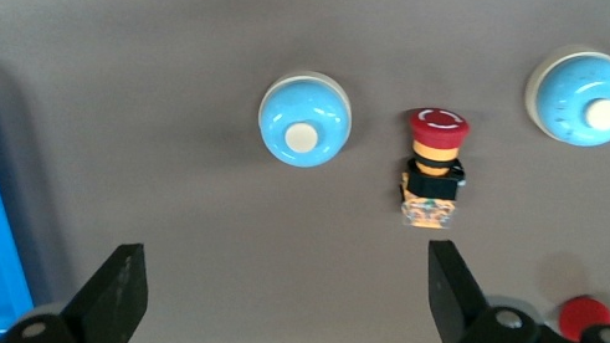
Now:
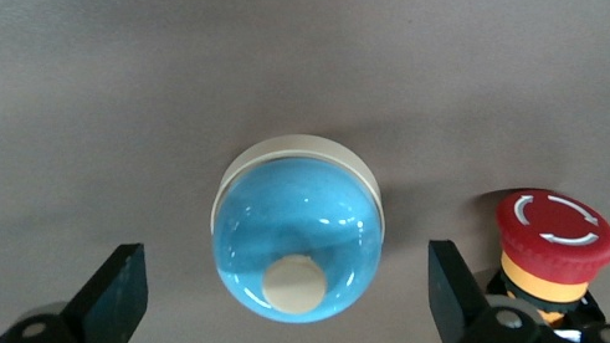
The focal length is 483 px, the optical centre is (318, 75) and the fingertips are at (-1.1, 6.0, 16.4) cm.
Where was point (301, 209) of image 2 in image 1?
[307, 103]
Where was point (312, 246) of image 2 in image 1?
[311, 120]
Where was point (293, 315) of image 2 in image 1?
[298, 154]
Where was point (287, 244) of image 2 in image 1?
[299, 118]
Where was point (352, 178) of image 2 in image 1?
[334, 92]
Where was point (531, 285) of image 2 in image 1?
[426, 151]
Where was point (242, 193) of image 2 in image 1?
[278, 95]
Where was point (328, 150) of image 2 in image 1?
[322, 78]
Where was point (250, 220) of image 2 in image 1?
[281, 107]
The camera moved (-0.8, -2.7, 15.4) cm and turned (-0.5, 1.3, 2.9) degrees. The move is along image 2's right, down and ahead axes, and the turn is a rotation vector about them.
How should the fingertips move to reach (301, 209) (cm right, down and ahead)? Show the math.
Match in image 1: (307, 103)
Lens distortion: small
Without the rotation = (307, 103) rotated by (0.5, -1.3, -2.9) degrees = (297, 100)
Parallax in y = 100 - 209 = -109 px
Pixels from centre = 100 - 75 = 25 px
Depth = (focal length × move down - pixels from centre × move ahead) / parallax = (483 × (-2.7) - 25 × 15.4) / (-109) = (-1304.1 - 385) / (-109) = -1689.1 / (-109) = 15.5 cm
Right of the camera = (x - centre x) × depth / focal length = (301 - 318) × 15.5 / 483 = -0.5 cm
Down from the camera = (y - centre y) × depth / focal length = (209 - 75) × 15.5 / 483 = 4.3 cm
From the fingertips = (right, down, depth) - fingertips = (-0.5, 4.3, 15.5) - (-1.1, 6.0, 16.4) = (0.6, -1.7, -0.9) cm
If I closed now, would that point be between the fingertips? maybe
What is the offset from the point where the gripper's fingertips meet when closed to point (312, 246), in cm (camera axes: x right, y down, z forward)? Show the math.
Match in image 1: (311, 120)
Lens distortion: small
Without the rotation = (311, 120) rotated by (0.5, -1.3, -2.9) degrees = (302, 116)
Parallax in y = 116 - 246 = -130 px
Pixels from centre = 116 - 75 = 41 px
Depth = (focal length × move down - pixels from centre × move ahead) / parallax = (483 × (-2.7) - 41 × 15.4) / (-130) = (-1304.1 - 631.4) / (-130) = -1935.5 / (-130) = 14.9 cm
Right of the camera = (x - centre x) × depth / focal length = (312 - 318) × 14.9 / 483 = -0.2 cm
Down from the camera = (y - centre y) × depth / focal length = (246 - 75) × 14.9 / 483 = 5.3 cm
From the fingertips = (right, down, depth) - fingertips = (-0.2, 5.3, 14.9) - (-1.1, 6.0, 16.4) = (0.9, -0.7, -1.5) cm
If I closed now, would that point be between the fingertips? yes
